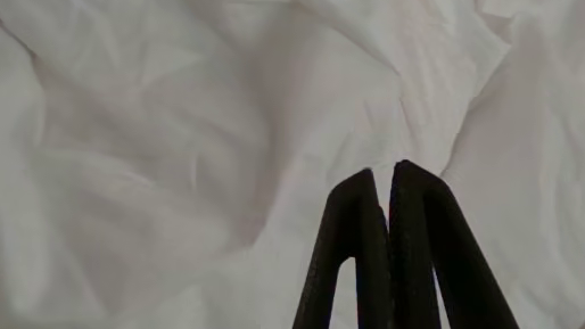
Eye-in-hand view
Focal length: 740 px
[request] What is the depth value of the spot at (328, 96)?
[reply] 12.3in
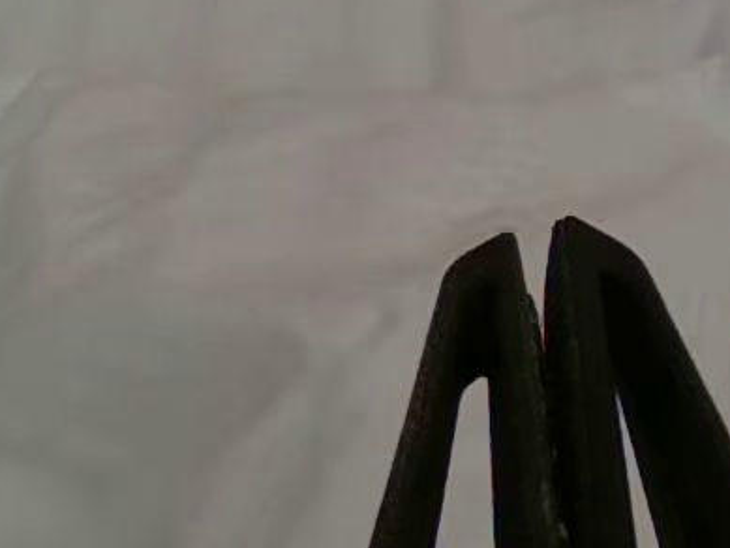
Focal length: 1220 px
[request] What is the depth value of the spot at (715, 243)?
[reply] 18.2in
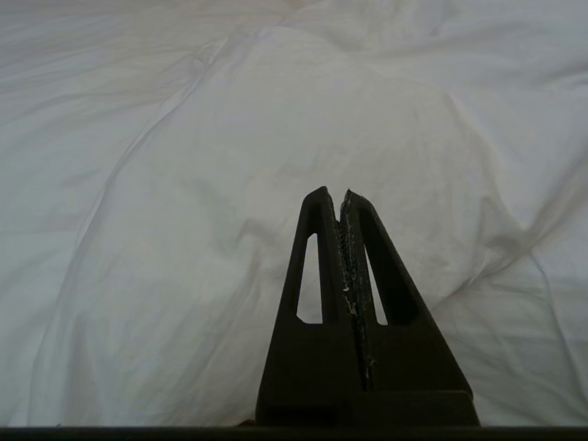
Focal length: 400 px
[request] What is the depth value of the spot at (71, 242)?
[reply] 13.4in
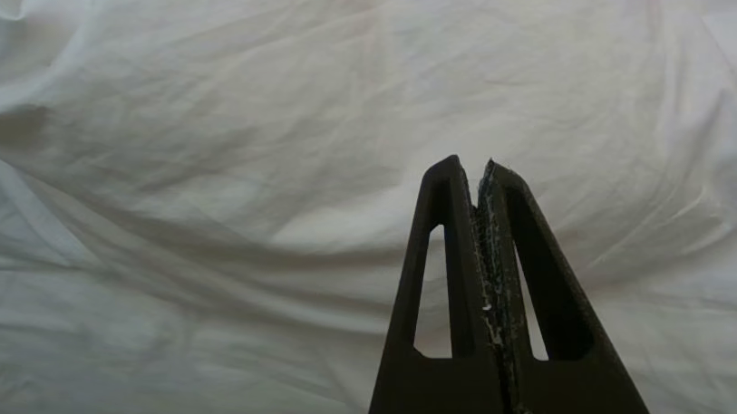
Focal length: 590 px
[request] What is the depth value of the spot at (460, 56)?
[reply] 9.7in
